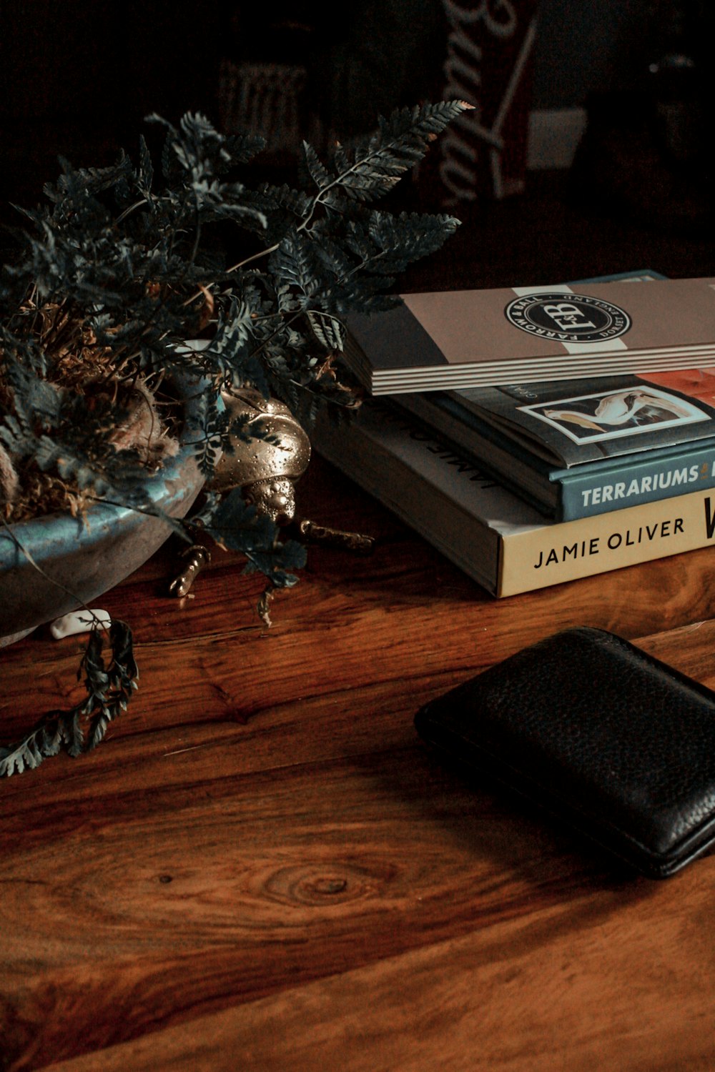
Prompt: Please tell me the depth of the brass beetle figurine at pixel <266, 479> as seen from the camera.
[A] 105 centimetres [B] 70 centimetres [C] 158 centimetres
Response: B

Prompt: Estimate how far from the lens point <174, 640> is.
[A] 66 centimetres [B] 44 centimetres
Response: A

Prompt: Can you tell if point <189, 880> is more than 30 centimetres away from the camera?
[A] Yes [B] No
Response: A

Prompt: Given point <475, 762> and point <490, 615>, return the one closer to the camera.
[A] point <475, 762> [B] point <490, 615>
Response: A

